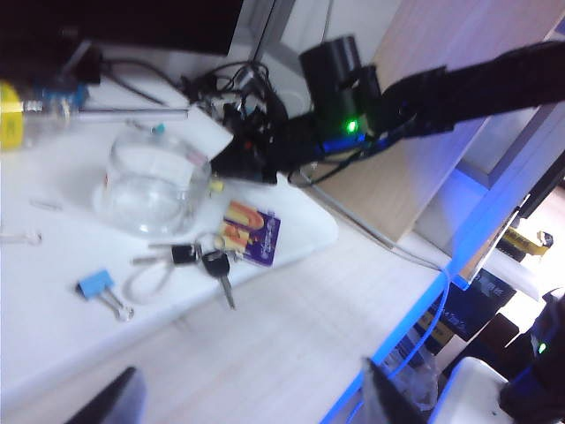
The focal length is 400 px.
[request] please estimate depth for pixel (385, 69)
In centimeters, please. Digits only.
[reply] 63.6
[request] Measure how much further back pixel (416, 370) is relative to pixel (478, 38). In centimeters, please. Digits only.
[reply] 83.6
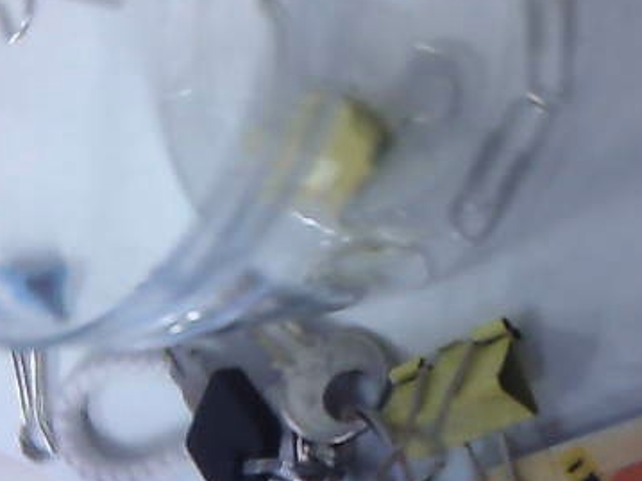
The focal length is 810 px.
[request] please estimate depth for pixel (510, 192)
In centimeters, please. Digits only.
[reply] 13.6
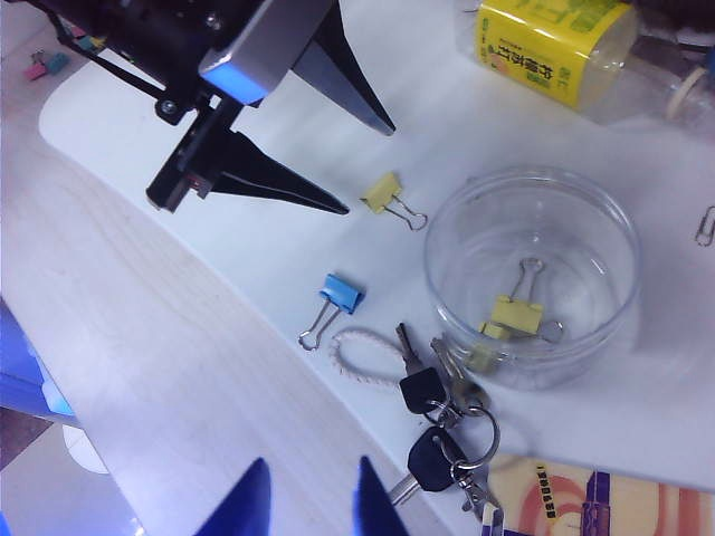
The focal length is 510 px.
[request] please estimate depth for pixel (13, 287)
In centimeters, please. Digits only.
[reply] 46.3
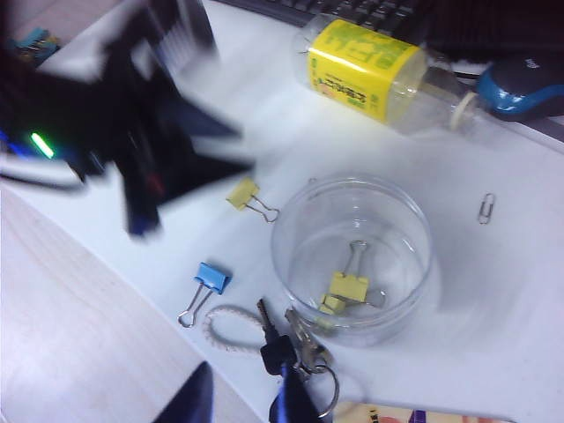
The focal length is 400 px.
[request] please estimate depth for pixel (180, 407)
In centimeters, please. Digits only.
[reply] 7.9
